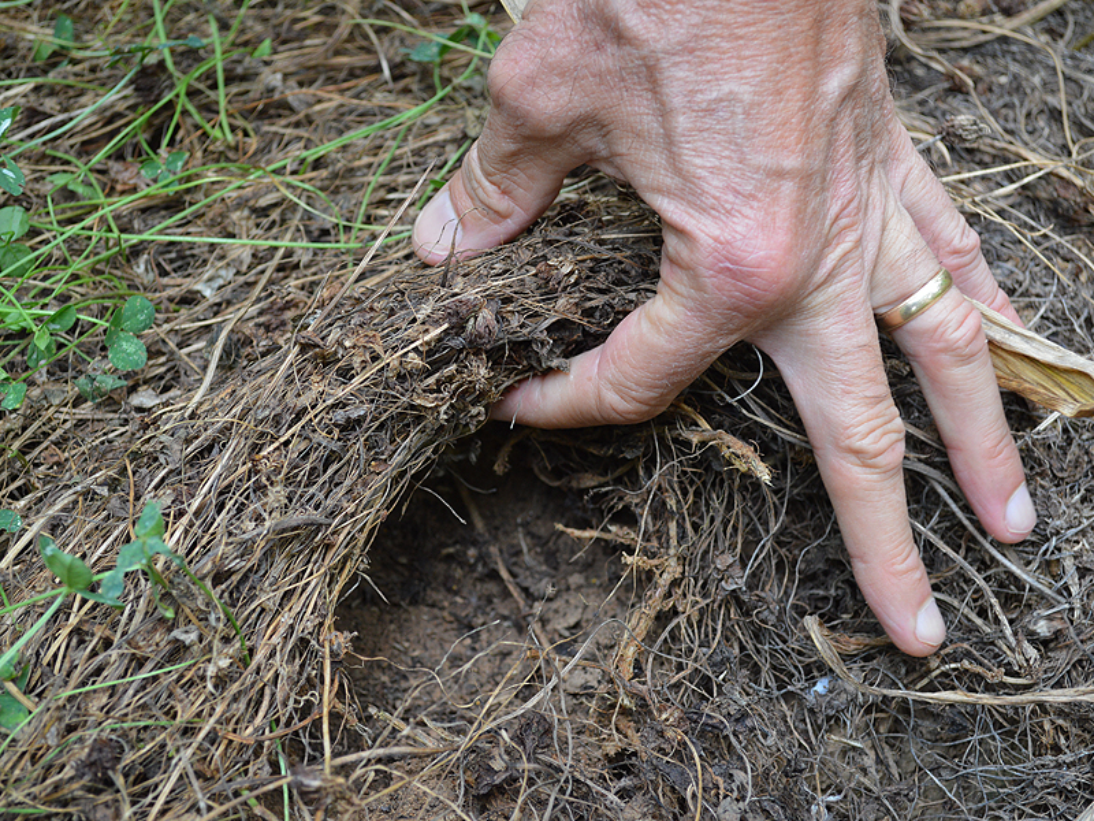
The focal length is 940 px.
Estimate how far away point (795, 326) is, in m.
0.215
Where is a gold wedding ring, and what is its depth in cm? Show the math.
Position in the image: (916, 301)
Opposite edges: (881, 329), (952, 277)
Span in pixels = √((952 - 881)² + (329 - 277)²) = 88 px
True span ≈ 2.1 cm
Distance = focal length × true span / span in pixels = 940 × 2.1 / 88 = 22.4 cm
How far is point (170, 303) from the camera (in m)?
0.257
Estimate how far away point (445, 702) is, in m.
0.234
